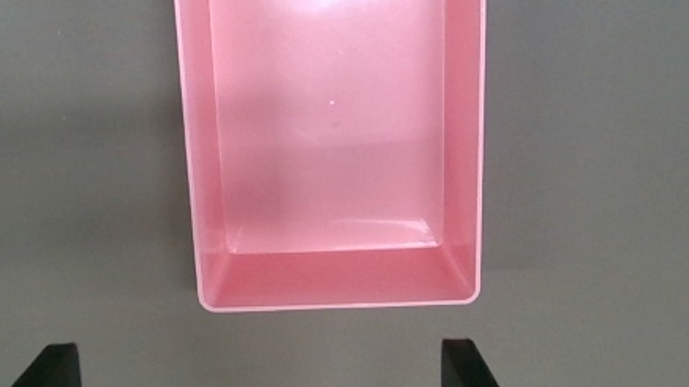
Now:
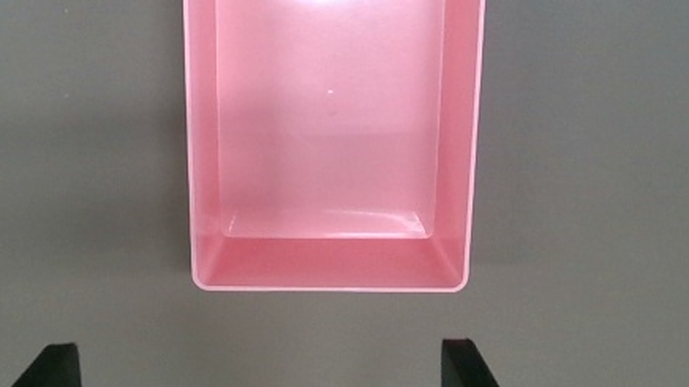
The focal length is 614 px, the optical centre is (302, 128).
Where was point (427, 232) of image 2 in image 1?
[437, 241]
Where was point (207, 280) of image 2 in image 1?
[214, 301]
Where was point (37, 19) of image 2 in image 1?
[30, 42]
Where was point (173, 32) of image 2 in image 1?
[168, 48]
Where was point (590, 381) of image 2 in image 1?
[609, 384]
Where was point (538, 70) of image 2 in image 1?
[543, 70]
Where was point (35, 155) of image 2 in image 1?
[35, 179]
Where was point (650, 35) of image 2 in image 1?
[657, 30]
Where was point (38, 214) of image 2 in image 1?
[41, 238]
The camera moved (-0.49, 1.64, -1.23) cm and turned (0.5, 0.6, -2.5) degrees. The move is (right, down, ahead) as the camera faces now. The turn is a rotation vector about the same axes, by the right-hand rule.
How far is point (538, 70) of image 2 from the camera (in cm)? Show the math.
Same point in image 1: (543, 70)
Lens distortion: small
With the camera's turn undone = (543, 70) rotated by (-0.5, -0.6, 2.5) degrees = (538, 86)
Shift in y = 86 - 70 = 16 px
Pixels from centre = 86 - 128 = -42 px
Depth = (focal length * move down - pixels from centre * move ahead) / shift = (614 * 1.64 - (-42) * (-1.23)) / 16 = (1006.96 - 51.66) / 16 = 955.3 / 16 = 59.7 cm
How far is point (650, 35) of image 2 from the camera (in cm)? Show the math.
Same point in image 1: (657, 30)
Lens distortion: small
With the camera's turn undone = (657, 30) rotated by (-0.5, -0.6, 2.5) degrees = (652, 51)
Shift in y = 51 - 35 = 16 px
Pixels from centre = 51 - 128 = -77 px
Depth = (focal length * move down - pixels from centre * move ahead) / shift = (614 * 1.64 - (-77) * (-1.23)) / 16 = (1006.96 - 94.71) / 16 = 912.25 / 16 = 57.0 cm
